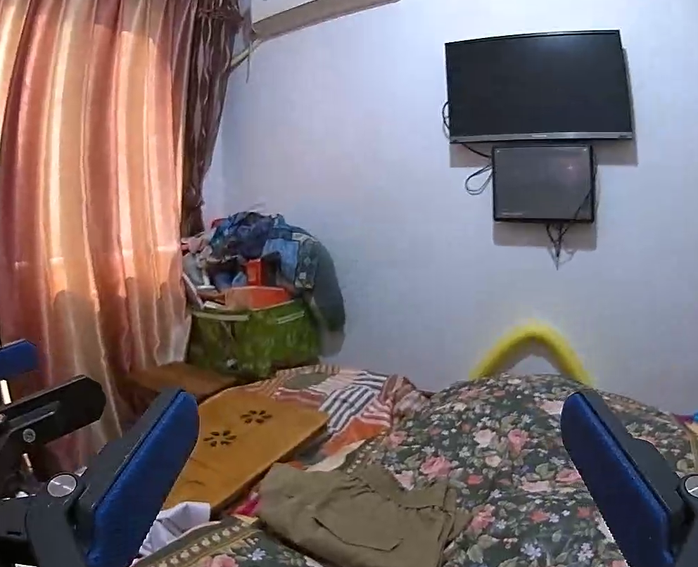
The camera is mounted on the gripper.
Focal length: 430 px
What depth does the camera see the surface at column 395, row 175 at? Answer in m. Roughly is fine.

1.83m

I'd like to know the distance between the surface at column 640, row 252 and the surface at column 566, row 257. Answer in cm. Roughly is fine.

30cm

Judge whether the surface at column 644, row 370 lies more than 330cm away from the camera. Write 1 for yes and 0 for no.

0

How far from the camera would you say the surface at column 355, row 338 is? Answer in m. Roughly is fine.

2.03m

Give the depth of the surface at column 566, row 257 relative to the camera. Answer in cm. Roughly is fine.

151cm

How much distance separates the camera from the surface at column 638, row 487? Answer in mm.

73mm

